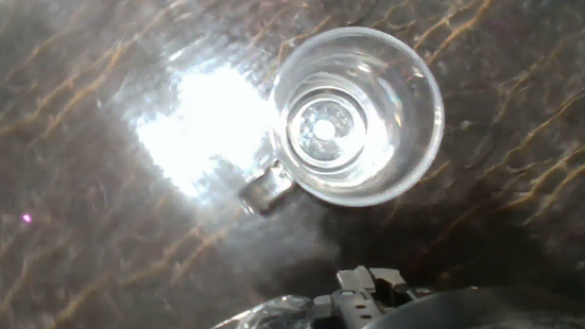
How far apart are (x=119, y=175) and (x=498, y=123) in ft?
0.931

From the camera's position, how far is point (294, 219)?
0.359 meters

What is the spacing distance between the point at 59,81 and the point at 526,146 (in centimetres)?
34.8

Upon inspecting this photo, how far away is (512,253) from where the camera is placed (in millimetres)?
360

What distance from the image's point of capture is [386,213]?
0.360m

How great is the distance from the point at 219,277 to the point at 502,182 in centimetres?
22.3

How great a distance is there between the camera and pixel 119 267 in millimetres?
357

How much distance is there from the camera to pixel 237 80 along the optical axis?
1.176 feet

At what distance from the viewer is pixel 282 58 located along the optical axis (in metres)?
0.359

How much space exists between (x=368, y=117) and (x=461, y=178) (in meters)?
0.084

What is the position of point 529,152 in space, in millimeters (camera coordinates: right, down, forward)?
(175, -9, 360)

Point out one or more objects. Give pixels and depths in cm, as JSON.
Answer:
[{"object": "cup", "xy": [351, 116], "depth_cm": 35.0}]

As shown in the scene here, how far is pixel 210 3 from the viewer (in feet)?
1.174

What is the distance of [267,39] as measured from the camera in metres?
0.358

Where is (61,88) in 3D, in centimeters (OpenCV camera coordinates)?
(-17.1, -5.6, 35.6)
